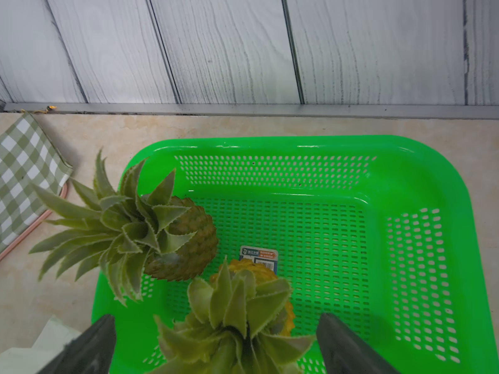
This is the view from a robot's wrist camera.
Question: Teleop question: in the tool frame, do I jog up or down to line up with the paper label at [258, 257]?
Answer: Down.

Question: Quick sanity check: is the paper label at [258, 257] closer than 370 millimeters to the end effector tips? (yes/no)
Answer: Yes.

